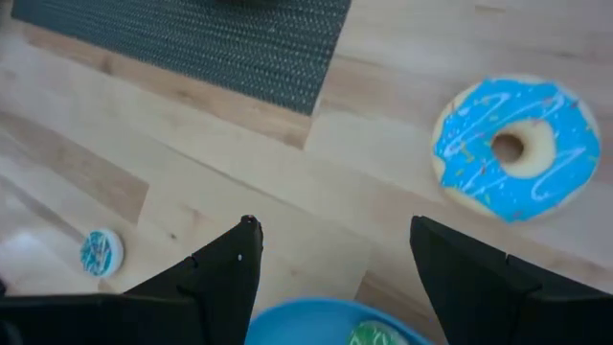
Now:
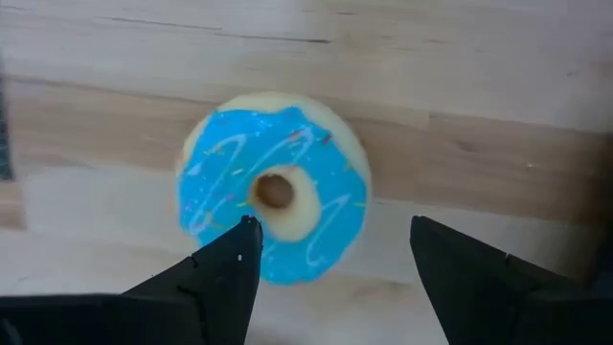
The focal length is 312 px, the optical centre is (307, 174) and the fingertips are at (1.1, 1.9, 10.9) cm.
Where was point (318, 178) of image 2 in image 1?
[560, 132]
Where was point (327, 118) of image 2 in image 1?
[574, 94]
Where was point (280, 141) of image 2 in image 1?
[535, 101]
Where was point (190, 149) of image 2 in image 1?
[461, 99]
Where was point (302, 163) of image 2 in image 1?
[549, 118]
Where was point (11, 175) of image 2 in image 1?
[311, 112]
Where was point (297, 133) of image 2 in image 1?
[550, 98]
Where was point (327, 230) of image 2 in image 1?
[556, 174]
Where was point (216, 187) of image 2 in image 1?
[476, 125]
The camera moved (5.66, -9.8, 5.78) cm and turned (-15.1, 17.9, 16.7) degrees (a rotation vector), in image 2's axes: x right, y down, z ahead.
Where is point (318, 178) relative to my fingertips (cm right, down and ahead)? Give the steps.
In image 1: (560, 132)
Lens distortion: small
With the camera's turn undone = (560, 132) rotated by (15.1, -17.9, -16.7) degrees = (413, 5)
Disparity in y = 5 - 178 = -173 px
Pixels from centre = 5 - 174 = -169 px
Depth = (focal length * move down - pixels from centre * move ahead) / disparity = (312 * (-9.8) - (-169) * 5.78) / (-173) = (-3057.6 - (-976.82)) / (-173) = -2080.78 / (-173) = 12.0 cm
Right of the camera = (x - centre x) * depth / focal length = (318 - 307) * 12.0 / 312 = 0.4 cm
Down from the camera = (y - centre y) * depth / focal length = (178 - 174) * 12.0 / 312 = 0.2 cm
From the fingertips = (right, down, depth) - fingertips = (0.4, 0.2, 12.0) - (1.1, 1.9, 10.9) = (-0.7, -1.7, 1.1) cm
Between the fingers? no
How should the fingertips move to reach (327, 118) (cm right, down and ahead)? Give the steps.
In image 1: (574, 94)
Lens distortion: small
With the camera's turn undone = (574, 94) rotated by (15.1, -17.9, -16.7) degrees = (418, -36)
Disparity in y = -36 - 118 = -154 px
Pixels from centre = -36 - 174 = -210 px
Depth = (focal length * move down - pixels from centre * move ahead) / disparity = (312 * (-9.8) - (-210) * 5.78) / (-154) = (-3057.6 - (-1213.8)) / (-154) = -1843.8 / (-154) = 12.0 cm
Right of the camera = (x - centre x) * depth / focal length = (327 - 307) * 12.0 / 312 = 0.8 cm
Down from the camera = (y - centre y) * depth / focal length = (118 - 174) * 12.0 / 312 = -2.2 cm
From the fingertips = (right, down, depth) - fingertips = (0.8, -2.2, 12.0) - (1.1, 1.9, 10.9) = (-0.3, -4.1, 1.1) cm
Between the fingers? no
